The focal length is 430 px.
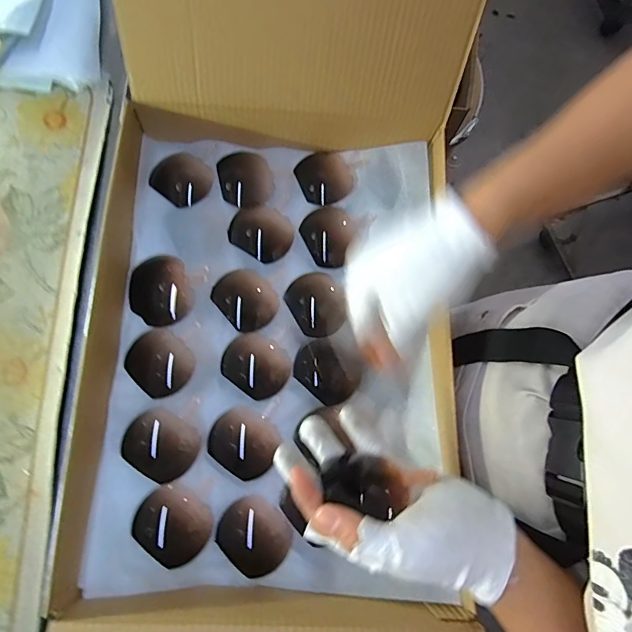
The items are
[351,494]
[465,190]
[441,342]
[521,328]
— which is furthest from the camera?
[465,190]

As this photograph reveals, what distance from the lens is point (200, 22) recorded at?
0.378 meters

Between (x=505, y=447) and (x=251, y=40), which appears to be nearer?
(x=505, y=447)

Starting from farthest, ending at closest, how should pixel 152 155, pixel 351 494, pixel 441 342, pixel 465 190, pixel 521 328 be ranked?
pixel 465 190 > pixel 152 155 > pixel 441 342 > pixel 521 328 > pixel 351 494

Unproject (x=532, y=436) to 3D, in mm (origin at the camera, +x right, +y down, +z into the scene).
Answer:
(155, 87, 311)

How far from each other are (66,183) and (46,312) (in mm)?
126

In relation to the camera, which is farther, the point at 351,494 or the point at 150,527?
the point at 150,527

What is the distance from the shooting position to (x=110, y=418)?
0.386 metres

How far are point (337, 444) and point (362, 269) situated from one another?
0.456 feet

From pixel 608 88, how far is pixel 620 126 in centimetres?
2.4

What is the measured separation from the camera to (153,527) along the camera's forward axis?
1.274 feet

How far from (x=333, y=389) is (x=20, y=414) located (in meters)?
0.273

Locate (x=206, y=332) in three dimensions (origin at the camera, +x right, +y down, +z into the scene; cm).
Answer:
(-10.8, 1.6, 41.9)

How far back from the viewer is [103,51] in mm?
434

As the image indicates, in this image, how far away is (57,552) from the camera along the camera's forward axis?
0.319m

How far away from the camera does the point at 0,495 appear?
0.323 metres

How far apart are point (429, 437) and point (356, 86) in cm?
34.4

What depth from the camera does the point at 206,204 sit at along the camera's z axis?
1.481 ft

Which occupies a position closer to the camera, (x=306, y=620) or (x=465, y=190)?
(x=306, y=620)

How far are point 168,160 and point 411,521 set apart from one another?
0.418m

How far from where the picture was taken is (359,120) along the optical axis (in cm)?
44.4

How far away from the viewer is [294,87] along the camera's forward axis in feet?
1.371

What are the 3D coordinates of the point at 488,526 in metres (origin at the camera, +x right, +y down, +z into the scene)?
(0.107, 0.130, 0.267)
